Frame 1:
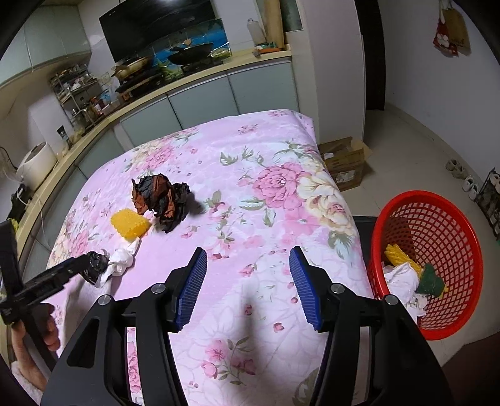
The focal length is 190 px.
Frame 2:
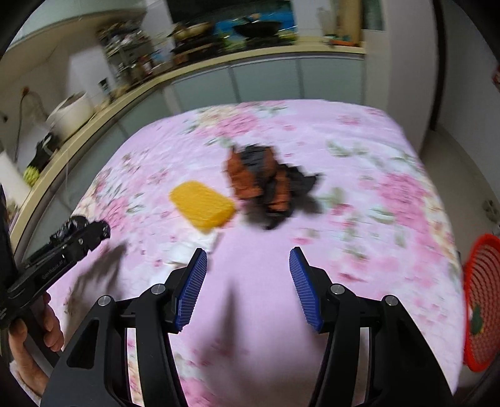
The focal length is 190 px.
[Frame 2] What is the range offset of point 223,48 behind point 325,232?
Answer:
about 92.6 cm
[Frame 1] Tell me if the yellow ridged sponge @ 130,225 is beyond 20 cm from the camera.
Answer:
yes
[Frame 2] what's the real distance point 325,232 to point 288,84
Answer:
about 99.3 cm
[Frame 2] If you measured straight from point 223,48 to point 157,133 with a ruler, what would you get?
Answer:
about 124.9 cm
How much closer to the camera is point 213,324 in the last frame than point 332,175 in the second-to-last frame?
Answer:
82.5 cm
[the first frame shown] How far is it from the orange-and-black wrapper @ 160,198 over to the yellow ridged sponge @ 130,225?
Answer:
about 6.9 cm
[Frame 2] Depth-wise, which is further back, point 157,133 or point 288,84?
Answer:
point 288,84
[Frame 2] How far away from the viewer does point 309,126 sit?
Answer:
about 28.7 cm
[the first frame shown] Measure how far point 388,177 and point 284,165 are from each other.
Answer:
about 117.2 cm
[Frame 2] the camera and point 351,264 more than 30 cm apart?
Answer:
no
